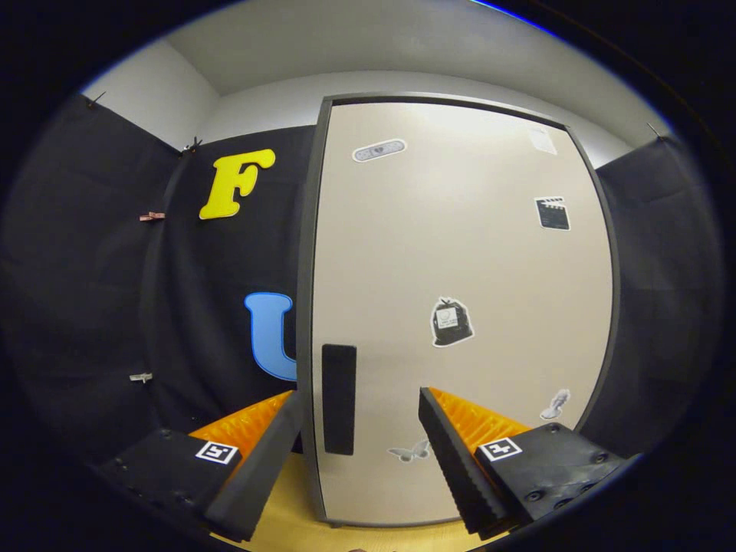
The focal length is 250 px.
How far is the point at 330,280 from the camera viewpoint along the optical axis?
0.761ft

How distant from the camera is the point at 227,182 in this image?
723 millimetres

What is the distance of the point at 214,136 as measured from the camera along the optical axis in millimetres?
795

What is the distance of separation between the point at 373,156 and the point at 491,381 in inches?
11.57

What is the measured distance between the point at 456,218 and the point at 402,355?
0.158 m

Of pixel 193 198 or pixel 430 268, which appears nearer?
pixel 430 268

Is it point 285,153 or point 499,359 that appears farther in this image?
point 285,153

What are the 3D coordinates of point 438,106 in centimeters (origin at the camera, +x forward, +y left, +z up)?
(24.3, -9.2, 25.3)

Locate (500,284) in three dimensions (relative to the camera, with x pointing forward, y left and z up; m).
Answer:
(0.217, -0.126, -0.008)

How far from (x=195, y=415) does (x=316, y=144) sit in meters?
0.977

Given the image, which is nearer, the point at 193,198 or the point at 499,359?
the point at 499,359

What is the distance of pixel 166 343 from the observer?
0.618 metres

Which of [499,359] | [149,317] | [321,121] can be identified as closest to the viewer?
[499,359]

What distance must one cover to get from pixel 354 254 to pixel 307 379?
0.478ft

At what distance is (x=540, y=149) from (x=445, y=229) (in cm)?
20.1

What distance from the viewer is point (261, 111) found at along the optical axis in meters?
0.822

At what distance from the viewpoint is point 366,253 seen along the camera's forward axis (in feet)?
0.762

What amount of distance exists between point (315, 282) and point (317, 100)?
1.091 metres

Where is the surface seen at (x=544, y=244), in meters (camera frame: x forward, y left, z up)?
(0.215, -0.185, 0.039)

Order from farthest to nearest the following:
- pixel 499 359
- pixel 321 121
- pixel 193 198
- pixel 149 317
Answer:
pixel 193 198, pixel 149 317, pixel 321 121, pixel 499 359

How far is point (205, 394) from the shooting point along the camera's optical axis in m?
0.615

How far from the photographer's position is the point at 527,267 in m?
0.215

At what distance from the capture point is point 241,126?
0.804 meters
